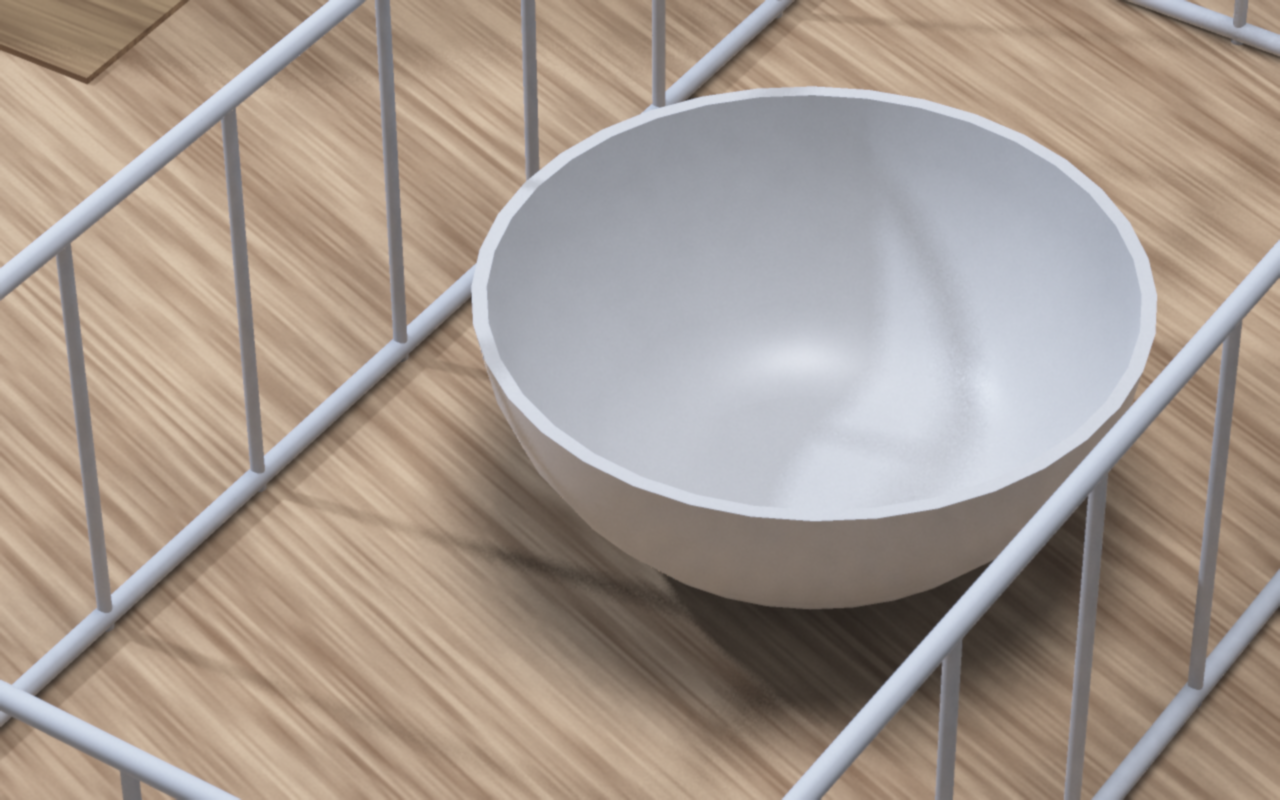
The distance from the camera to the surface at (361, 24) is 103.7 centimetres.
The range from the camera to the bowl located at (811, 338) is 93.5 centimetres.
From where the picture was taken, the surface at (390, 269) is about 92.8 centimetres away.
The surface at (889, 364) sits 93.1 centimetres from the camera.
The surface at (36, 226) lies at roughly 98.0 centimetres from the camera.
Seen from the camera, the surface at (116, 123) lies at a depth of 100.9 centimetres.
